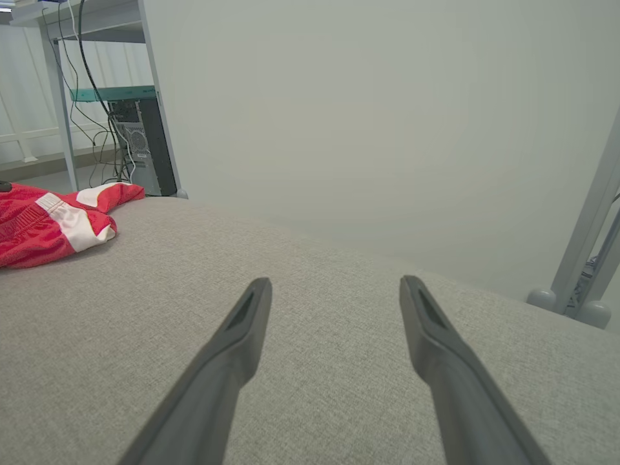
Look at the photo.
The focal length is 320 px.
<question>What is the depth value of the point at <104, 325>? Round it. Reply in plain English.</question>
<answer>23 cm from the camera.</answer>
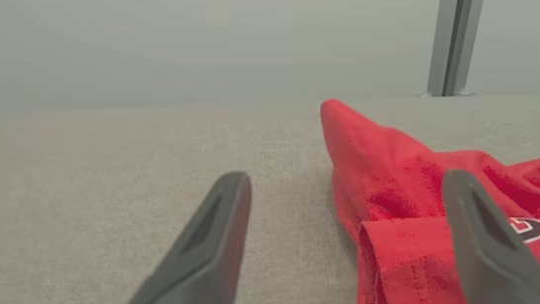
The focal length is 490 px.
<question>What is the depth value of the point at <300, 256>? Round it. Reply in plain English.</question>
<answer>26 cm from the camera.</answer>
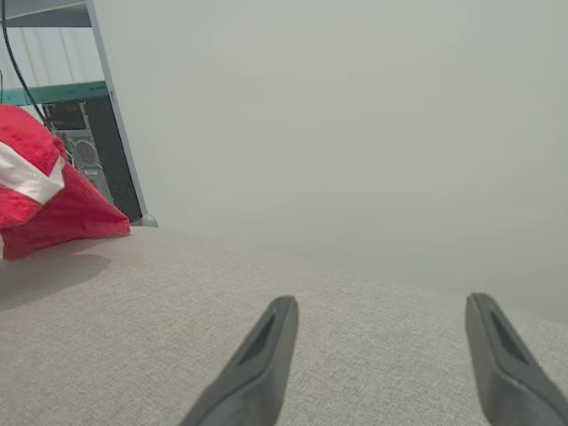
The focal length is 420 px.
<question>What is the depth value of the point at <243, 263>? Round it. Reply in plain English.</question>
<answer>44 cm from the camera.</answer>
